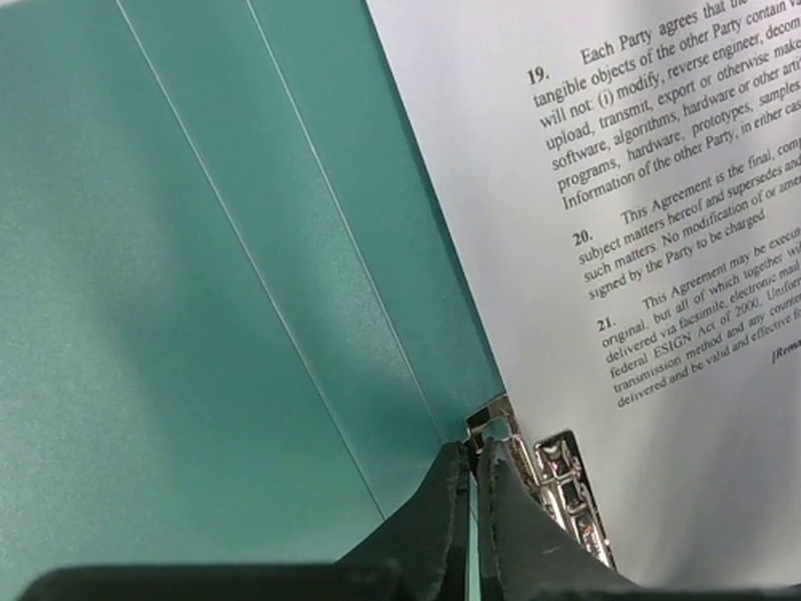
> Operator question: is the paper @ (707,196) to the gripper's left in this view? True or false?
False.
> Would a 110 millimetres advance of the TCP along its approach vector fall short of the paper @ (707,196)? True or false?
False.
> The metal clip @ (553,473) sits on which side of the fingers, left or right?
Right.
> How far from the camera would you say the metal clip @ (553,473) is in millimetres?
About 157 millimetres.
